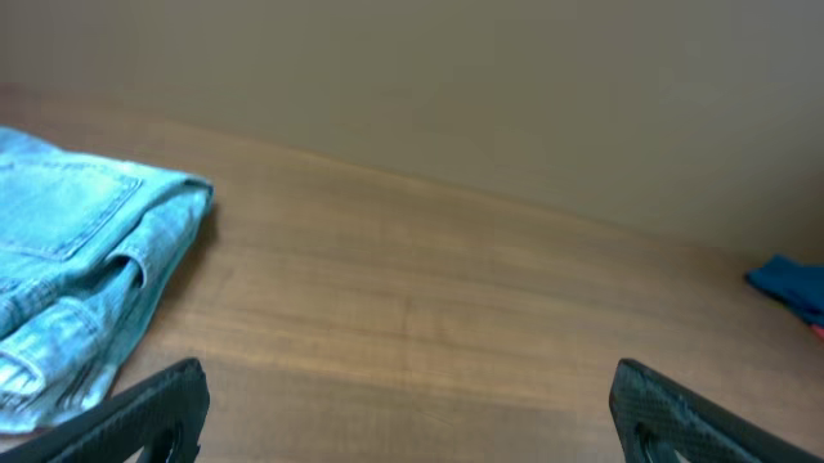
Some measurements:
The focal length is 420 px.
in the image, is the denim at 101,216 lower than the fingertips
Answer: no
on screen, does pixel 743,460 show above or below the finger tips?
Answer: below
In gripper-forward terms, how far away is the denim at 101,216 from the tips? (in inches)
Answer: 9.1 inches
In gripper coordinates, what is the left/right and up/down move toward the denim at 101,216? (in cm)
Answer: 25.0 centimeters left / 6.2 centimeters down
